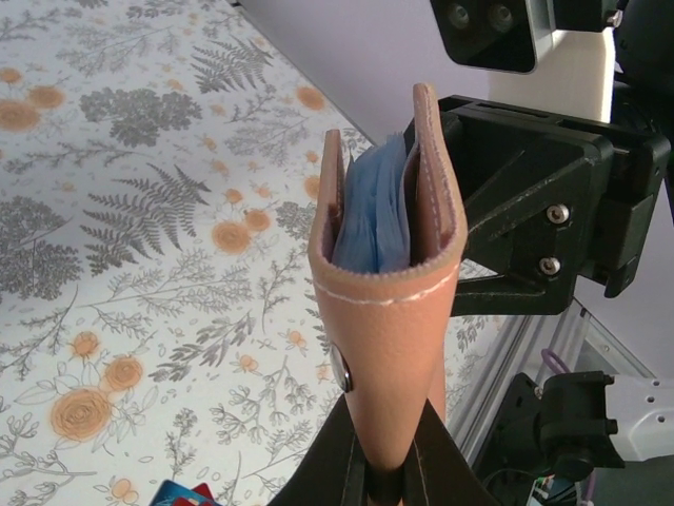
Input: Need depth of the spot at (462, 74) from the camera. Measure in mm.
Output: 635
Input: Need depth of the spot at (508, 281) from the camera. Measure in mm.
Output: 166
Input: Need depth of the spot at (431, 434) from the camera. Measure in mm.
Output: 70
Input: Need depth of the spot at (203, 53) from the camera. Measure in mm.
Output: 641
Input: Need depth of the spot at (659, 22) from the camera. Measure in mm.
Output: 175
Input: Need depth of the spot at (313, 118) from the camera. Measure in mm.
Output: 669
